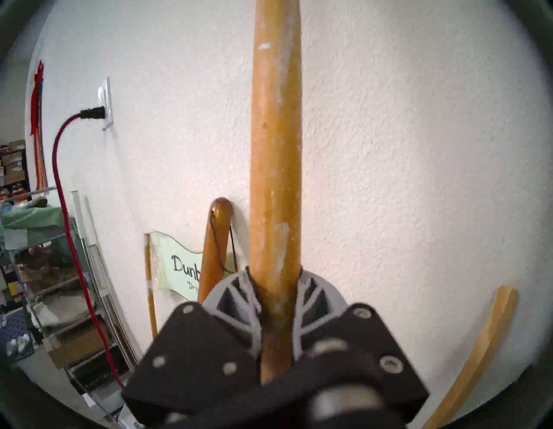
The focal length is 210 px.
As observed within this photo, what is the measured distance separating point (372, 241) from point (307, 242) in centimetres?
7.6

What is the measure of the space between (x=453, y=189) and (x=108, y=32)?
745 millimetres

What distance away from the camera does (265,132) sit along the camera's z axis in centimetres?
8.7

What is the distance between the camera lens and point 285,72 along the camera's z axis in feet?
0.289

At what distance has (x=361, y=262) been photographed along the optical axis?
0.772 feet

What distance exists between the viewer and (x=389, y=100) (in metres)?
0.185

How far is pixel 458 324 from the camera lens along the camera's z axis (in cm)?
19.3

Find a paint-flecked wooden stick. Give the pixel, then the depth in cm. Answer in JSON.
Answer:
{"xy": [275, 134], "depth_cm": 8.5}

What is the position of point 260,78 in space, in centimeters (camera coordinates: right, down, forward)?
(-0.6, -6.0, 9.1)

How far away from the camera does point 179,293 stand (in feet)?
1.387

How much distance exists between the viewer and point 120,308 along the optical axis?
707 mm

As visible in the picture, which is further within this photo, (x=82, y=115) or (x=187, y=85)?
(x=82, y=115)

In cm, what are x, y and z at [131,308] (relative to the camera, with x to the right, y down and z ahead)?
(-47.5, 32.7, 63.7)

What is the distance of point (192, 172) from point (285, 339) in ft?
0.985

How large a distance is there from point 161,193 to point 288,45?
0.371 meters

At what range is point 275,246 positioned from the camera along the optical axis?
3.36 inches

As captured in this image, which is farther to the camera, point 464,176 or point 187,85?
point 187,85

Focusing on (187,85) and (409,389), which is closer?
(409,389)
